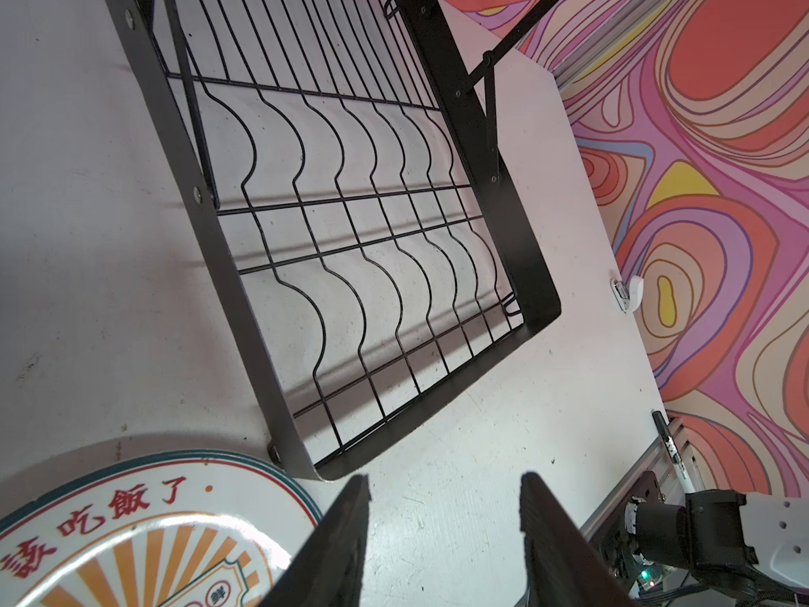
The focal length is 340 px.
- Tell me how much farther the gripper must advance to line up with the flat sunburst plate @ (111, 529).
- approx. 1.5 inches
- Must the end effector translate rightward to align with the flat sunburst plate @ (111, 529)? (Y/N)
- N
